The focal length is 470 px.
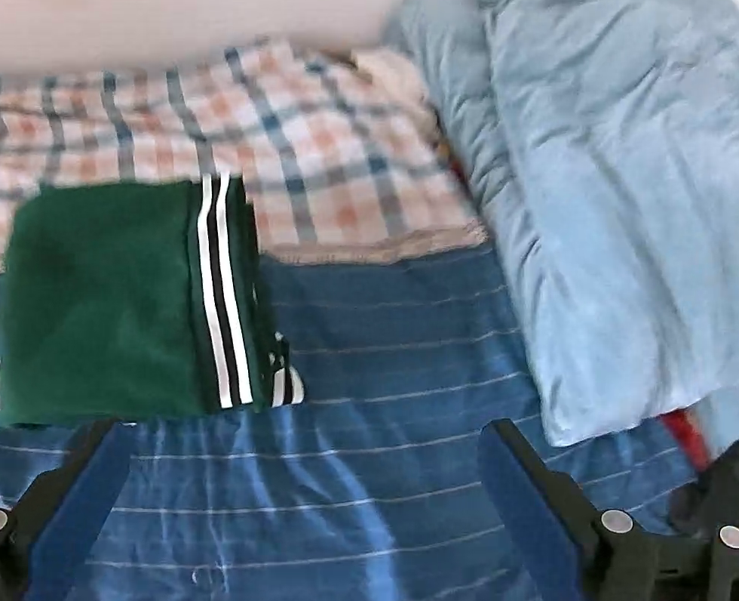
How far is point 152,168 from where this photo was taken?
0.850 meters

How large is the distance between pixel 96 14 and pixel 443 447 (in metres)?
1.067

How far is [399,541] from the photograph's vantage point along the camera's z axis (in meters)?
0.596

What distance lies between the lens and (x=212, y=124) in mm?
935

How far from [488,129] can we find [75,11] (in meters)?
0.890

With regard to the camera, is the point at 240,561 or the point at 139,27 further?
the point at 139,27

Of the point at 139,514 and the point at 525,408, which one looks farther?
the point at 525,408

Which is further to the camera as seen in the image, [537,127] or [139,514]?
[537,127]

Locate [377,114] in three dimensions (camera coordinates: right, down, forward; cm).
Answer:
(2.4, -39.6, 94.3)

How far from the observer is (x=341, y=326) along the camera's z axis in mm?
768

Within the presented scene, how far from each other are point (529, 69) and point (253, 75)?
621 mm

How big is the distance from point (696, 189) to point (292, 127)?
0.881 meters

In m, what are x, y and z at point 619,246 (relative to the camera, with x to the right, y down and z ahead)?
(0.448, -0.092, 0.742)

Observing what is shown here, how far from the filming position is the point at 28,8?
0.629 m

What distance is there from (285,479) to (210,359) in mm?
203

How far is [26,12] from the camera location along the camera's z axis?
63.4 cm

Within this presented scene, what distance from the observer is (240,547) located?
53.7 centimetres

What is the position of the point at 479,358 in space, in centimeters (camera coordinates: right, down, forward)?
(19.1, 9.9, 78.9)

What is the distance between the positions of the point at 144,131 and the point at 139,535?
819 mm

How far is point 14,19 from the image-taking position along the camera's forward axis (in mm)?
633

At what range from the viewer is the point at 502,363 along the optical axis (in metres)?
0.796
